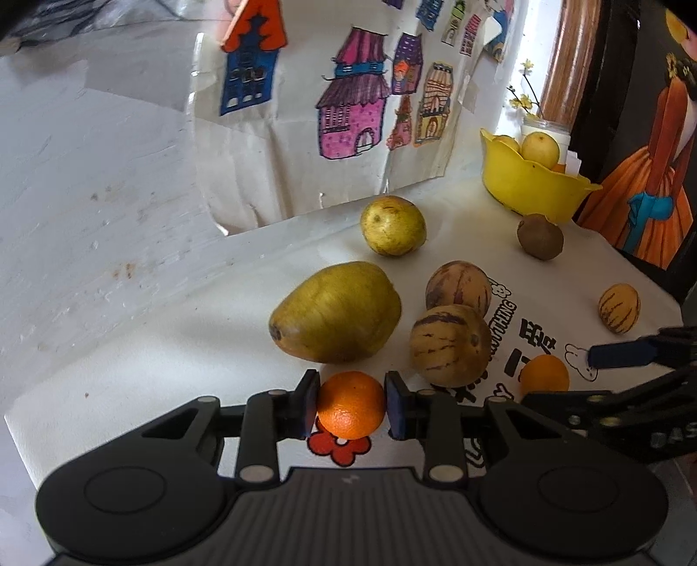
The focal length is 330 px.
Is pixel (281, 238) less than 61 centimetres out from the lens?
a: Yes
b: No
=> a
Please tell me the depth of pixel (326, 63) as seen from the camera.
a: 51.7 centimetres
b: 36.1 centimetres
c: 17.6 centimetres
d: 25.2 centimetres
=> c
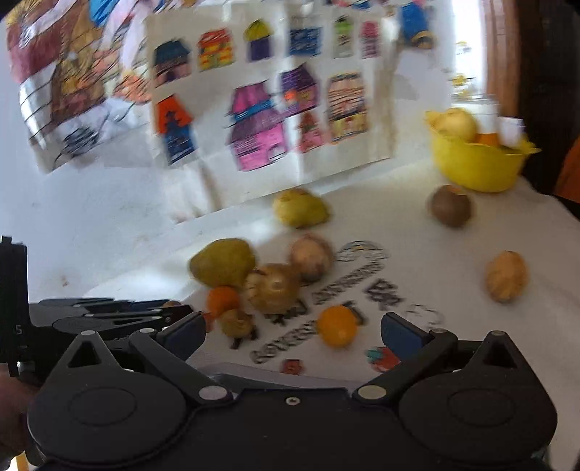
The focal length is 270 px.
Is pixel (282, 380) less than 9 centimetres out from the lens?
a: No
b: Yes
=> a
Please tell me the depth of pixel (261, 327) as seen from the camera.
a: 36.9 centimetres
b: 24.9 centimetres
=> b
